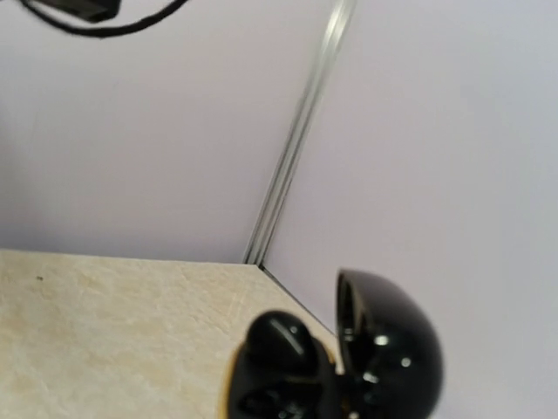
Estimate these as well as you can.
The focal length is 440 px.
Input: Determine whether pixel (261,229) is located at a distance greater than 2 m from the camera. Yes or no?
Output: No
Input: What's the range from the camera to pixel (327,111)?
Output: 0.933 m
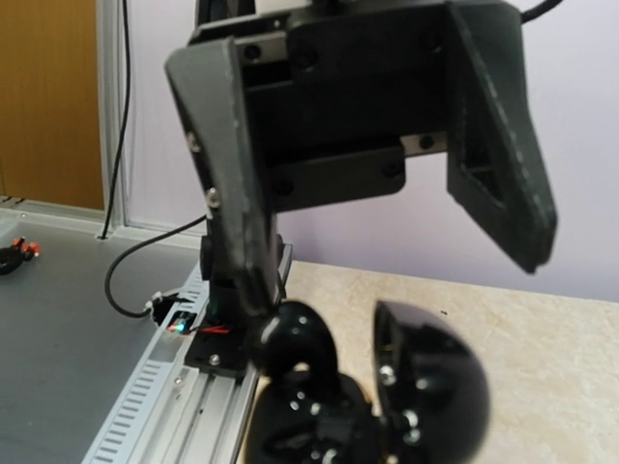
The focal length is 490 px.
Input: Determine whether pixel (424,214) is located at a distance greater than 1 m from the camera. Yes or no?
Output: No
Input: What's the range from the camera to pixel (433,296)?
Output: 0.703 m
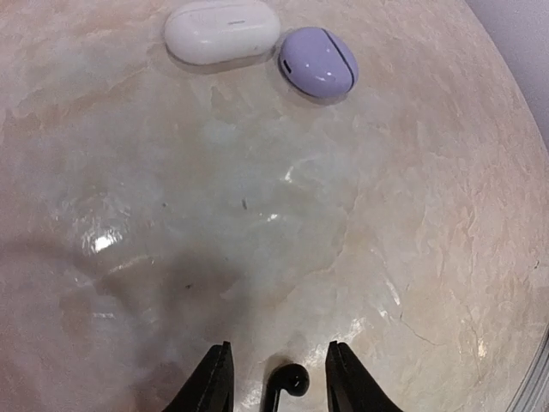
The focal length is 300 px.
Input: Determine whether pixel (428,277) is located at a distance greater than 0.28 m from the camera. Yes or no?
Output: No
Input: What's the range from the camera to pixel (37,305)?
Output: 0.095 m
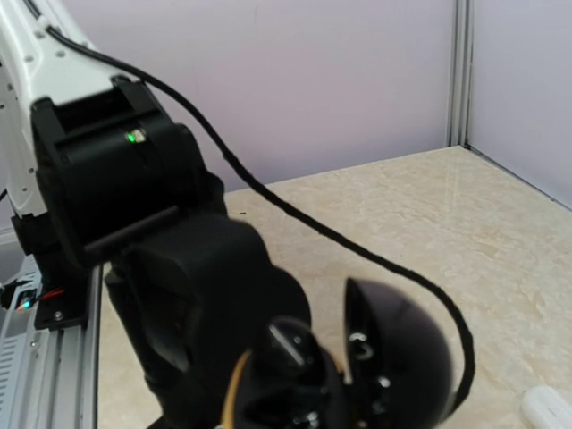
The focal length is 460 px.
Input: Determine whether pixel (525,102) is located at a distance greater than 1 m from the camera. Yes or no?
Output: No
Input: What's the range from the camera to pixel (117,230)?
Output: 0.222 m
